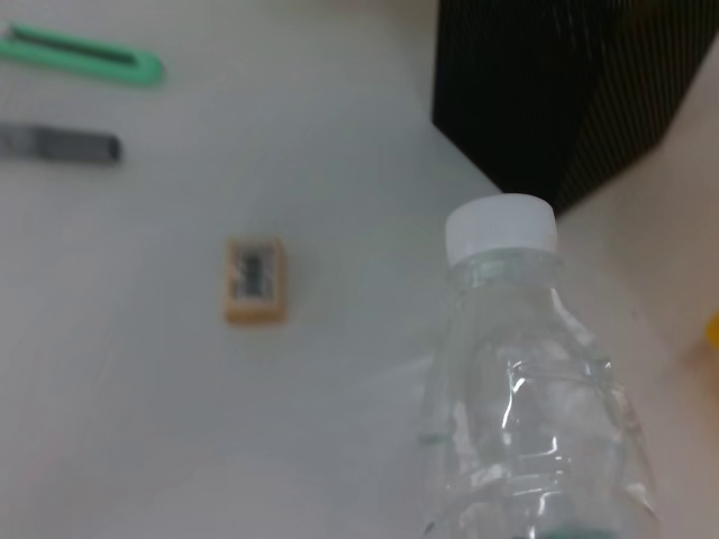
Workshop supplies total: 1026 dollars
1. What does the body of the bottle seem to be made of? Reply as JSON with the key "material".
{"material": "plastic"}
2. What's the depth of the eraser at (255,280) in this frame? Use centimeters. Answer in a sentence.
The camera's distance to the eraser at (255,280) comes out to 26.0 centimeters.
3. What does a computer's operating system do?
It manages the computer's hardware and lets other programs run.
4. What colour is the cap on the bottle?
White
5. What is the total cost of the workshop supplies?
1026 dollars
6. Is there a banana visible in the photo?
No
